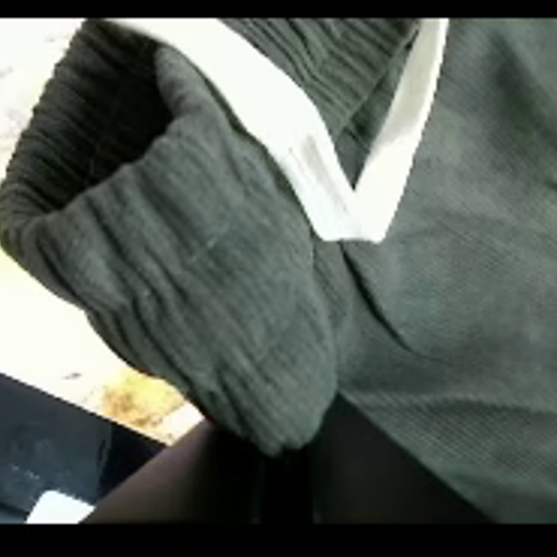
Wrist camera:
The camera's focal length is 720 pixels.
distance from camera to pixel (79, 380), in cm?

21.4cm

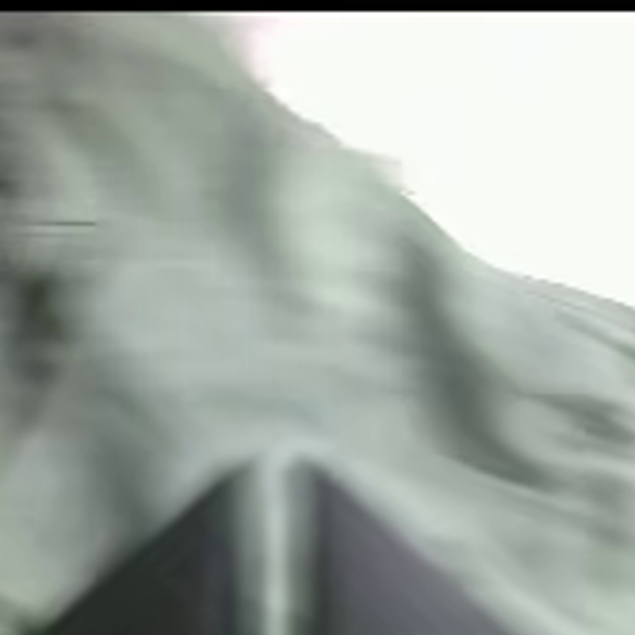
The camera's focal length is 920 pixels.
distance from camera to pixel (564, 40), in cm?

42.0cm

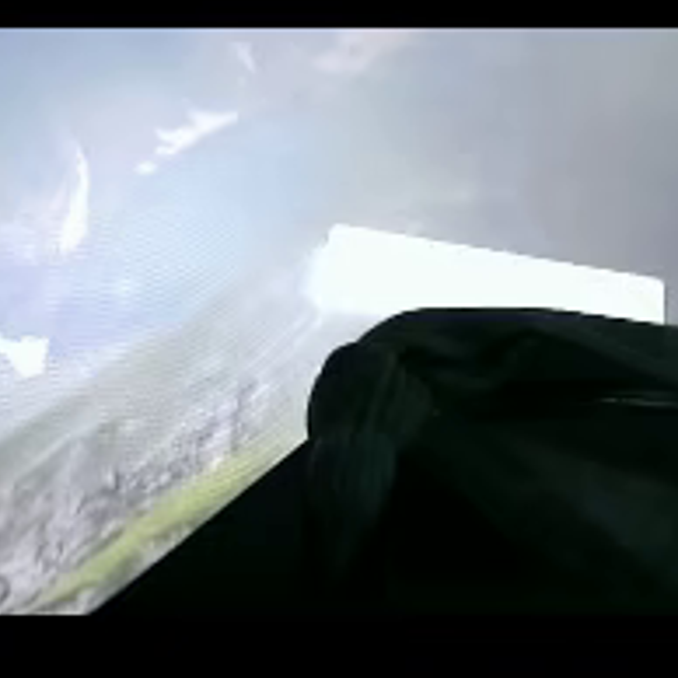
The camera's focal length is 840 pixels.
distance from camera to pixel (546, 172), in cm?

38.8cm

